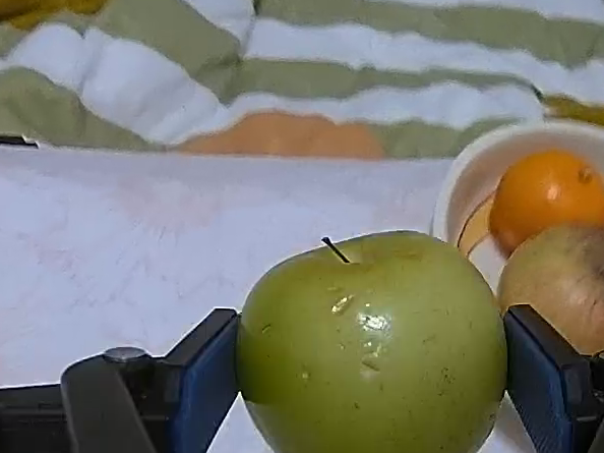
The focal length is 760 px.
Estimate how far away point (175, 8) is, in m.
0.655
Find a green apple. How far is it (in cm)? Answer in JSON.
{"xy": [373, 345], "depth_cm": 12.4}
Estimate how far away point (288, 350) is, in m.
0.127
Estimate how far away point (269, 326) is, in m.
0.131
